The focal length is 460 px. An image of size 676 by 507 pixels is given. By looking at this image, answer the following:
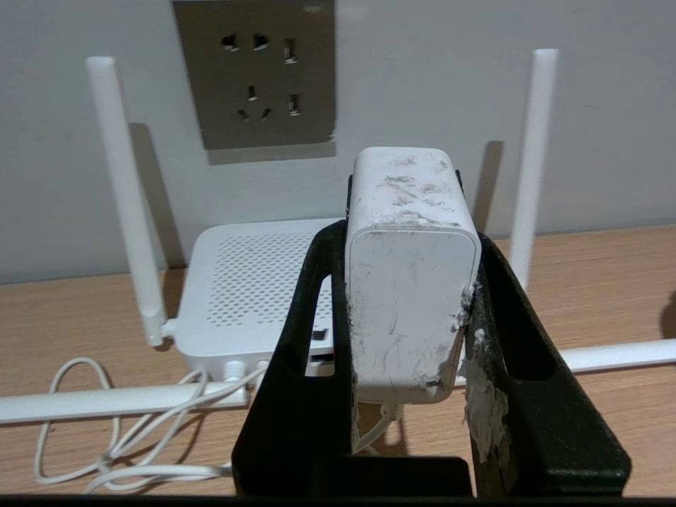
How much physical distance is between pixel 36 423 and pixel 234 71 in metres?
0.227

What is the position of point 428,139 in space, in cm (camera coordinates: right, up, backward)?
(6.3, 7.9, -31.3)

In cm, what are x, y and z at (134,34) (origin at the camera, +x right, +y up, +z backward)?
(-10.9, 11.8, -25.2)

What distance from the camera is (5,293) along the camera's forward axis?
34.2cm

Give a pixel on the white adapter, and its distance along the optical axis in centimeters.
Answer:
(408, 268), 10.1 centimeters

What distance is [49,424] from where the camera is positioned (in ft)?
0.858

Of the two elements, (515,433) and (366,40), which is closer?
(515,433)

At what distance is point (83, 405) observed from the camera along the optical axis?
0.829ft

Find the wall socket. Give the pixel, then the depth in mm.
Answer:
[256,70], 262 mm

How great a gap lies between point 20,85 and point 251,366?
20.2cm

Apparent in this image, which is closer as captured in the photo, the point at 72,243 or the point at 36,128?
the point at 36,128

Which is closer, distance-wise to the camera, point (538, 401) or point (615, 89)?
point (538, 401)

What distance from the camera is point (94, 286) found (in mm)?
345

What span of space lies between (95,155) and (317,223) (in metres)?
0.149

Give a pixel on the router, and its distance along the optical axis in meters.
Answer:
(249,296), 0.288 meters

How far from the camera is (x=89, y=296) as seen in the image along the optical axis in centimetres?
33.8

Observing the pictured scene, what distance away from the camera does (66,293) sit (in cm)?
34.1

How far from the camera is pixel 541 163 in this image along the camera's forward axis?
0.255 m

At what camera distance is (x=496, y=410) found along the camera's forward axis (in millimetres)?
79

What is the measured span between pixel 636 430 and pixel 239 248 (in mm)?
275
